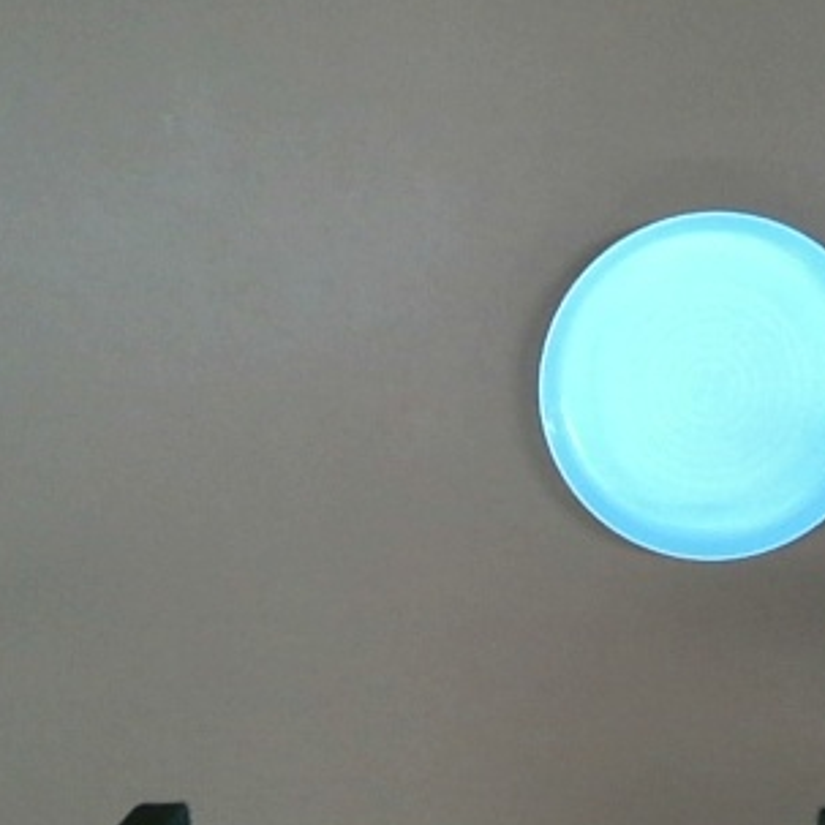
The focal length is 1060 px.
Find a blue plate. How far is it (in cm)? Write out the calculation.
Location: (714, 355)
Edges: (714, 213), (714, 559)
Span in pixels = 559 - 213 = 346 px
Actual span: about 18.5 cm
Distance from the camera = focal length * actual span / span in pixels = 1060 * 18.5 / 346 = 56.7 cm
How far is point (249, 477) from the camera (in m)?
0.592
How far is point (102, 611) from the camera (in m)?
0.605
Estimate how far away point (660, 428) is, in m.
0.579
